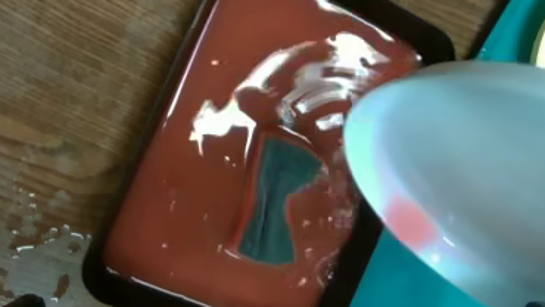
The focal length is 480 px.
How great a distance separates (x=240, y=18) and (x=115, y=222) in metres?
0.17

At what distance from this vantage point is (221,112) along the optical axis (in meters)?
0.35

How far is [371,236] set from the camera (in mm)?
371

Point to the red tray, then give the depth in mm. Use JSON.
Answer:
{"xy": [192, 195], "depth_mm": 353}

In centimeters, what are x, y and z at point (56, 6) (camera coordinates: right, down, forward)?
(-14.7, -10.0, 32.8)

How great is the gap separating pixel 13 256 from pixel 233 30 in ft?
0.73

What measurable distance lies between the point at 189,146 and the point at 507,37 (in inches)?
11.10

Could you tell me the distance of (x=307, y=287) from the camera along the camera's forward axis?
1.239 feet

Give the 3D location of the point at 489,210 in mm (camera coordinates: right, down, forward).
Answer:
(105, 27, 228)

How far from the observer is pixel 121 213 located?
34.4 centimetres

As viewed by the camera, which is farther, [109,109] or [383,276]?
[383,276]

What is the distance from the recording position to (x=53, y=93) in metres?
0.33

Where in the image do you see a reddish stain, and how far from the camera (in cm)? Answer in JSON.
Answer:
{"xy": [408, 219], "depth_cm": 25.8}

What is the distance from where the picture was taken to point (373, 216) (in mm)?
374

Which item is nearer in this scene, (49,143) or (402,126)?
(402,126)

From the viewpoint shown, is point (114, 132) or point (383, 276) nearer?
point (114, 132)

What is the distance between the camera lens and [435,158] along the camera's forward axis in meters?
0.22

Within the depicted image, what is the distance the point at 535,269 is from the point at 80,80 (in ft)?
0.99

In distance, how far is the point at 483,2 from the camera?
0.40 metres
